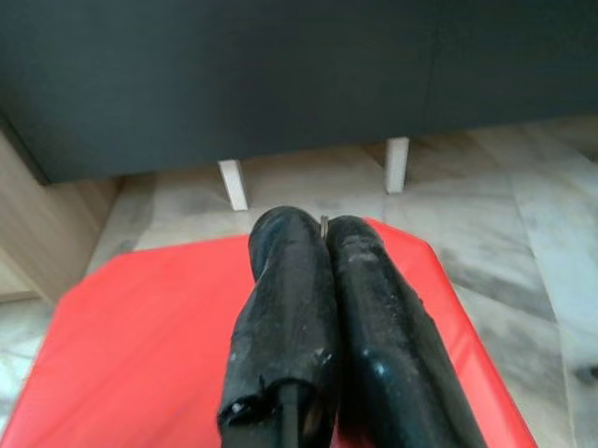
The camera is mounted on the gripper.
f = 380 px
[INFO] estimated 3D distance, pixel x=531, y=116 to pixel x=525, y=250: 29.0 cm
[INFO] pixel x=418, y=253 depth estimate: 26.6 cm
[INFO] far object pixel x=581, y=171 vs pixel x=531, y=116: pixel x=581, y=171
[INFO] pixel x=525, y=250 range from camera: 82.8 cm
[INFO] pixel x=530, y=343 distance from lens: 67.6 cm
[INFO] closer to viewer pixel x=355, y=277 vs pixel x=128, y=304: pixel x=355, y=277
